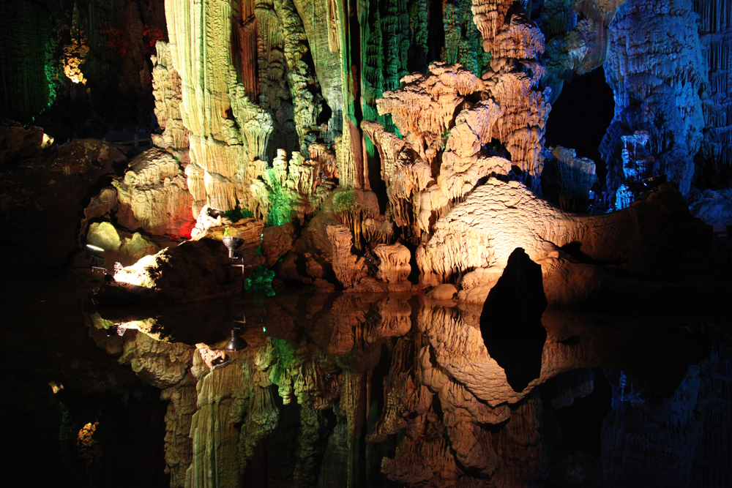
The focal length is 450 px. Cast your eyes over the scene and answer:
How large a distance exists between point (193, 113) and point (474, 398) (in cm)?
971

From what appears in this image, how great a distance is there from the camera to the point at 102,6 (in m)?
15.8

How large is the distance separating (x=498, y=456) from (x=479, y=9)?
7.70 m

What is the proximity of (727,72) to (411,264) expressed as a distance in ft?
29.5

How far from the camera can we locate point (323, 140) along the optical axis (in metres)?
10.1

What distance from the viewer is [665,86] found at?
1080 centimetres

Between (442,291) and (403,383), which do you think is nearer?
(403,383)

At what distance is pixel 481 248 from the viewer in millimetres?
6531

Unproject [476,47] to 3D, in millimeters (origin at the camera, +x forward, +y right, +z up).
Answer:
(8898, 2172, 3843)

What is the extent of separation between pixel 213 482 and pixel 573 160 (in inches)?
355

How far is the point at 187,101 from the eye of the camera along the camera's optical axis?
33.6ft

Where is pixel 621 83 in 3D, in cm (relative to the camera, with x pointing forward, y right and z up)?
(1154, 648, 409)

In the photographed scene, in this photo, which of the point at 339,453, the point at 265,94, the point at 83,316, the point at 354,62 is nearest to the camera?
the point at 339,453

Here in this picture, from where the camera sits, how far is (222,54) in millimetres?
10414

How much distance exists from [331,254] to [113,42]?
13.2 metres

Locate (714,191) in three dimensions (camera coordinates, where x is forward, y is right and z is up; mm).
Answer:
(10656, 8182, 1236)

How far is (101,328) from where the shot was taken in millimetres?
4758

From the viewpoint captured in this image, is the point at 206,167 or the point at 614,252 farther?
the point at 206,167

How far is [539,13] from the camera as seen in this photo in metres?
9.91

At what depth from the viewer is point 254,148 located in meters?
10.4

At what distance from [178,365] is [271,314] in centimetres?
208

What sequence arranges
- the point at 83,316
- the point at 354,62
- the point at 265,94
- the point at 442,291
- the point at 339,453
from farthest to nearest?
the point at 265,94
the point at 354,62
the point at 442,291
the point at 83,316
the point at 339,453

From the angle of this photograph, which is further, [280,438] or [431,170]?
[431,170]
